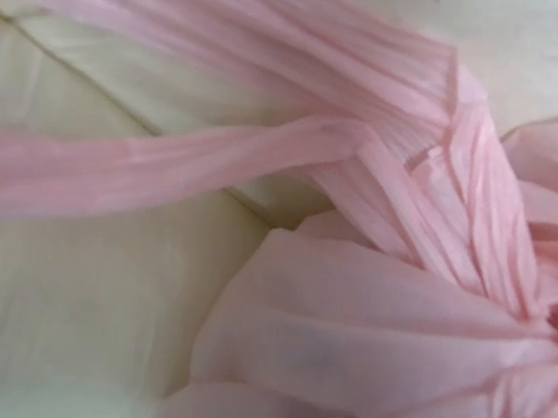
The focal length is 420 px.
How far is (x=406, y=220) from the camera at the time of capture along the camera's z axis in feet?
0.28

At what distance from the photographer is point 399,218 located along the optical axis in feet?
0.29

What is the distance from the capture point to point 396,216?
88 mm

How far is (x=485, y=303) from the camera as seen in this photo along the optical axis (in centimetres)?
7.9

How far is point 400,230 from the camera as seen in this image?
89 mm
